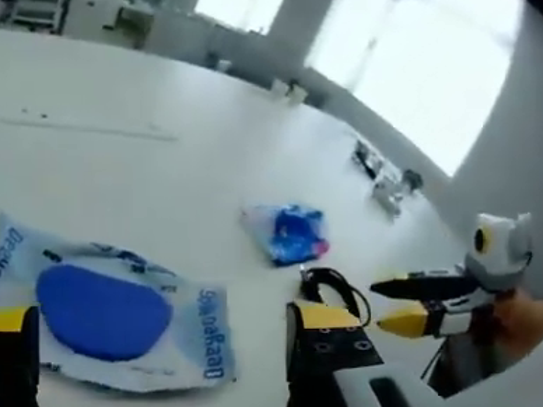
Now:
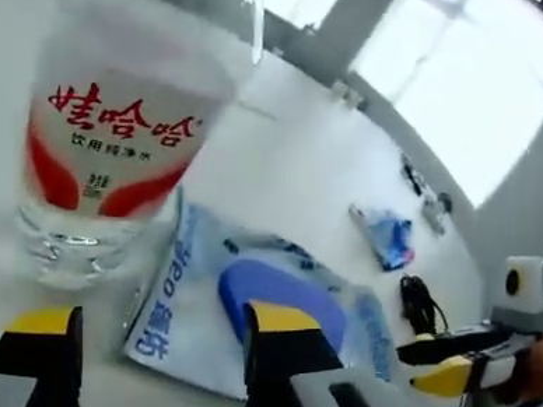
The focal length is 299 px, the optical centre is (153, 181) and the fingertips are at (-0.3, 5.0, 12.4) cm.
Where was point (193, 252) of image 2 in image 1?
[12, 260]
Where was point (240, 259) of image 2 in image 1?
[59, 265]
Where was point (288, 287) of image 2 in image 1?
[111, 288]
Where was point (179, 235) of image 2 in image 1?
out of view
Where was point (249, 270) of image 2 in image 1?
[66, 274]
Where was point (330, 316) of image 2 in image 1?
[155, 314]
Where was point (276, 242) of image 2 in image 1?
[100, 250]
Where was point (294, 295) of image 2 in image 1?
[116, 295]
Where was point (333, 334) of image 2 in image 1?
[152, 331]
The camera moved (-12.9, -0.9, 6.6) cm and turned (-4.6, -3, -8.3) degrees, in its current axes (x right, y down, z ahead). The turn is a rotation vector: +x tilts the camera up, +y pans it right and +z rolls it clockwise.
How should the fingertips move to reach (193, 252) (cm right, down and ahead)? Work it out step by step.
In image 1: (12, 260)
Lens distortion: too large to triangulate
Depth ≈ 15.9 cm
Right of the camera = (x − centre x) × depth ÷ focal length = (193 − 153) × 15.9 ÷ 299 = 2.1 cm
Down from the camera = (y − centre y) × depth ÷ focal length = (252 − 181) × 15.9 ÷ 299 = 3.8 cm
Offset = (right, down, depth) − fingertips = (2.1, 3.8, 15.9) − (-0.3, 5.0, 12.4) = (2.4, -1.2, 3.5) cm
If I closed now, would that point be between the fingertips? no
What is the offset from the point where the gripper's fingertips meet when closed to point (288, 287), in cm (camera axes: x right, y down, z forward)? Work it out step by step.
In image 1: (111, 288)
Lens distortion: too large to triangulate
Depth ≈ 17.6 cm
Right of the camera ≈ 9.0 cm
Down from the camera ≈ 7.1 cm
Offset = (right, down, depth) − fingertips = (9.0, 7.1, 17.6) − (-0.3, 5.0, 12.4) = (9.3, 2.1, 5.2) cm
If I closed now, would that point be between the fingertips? no
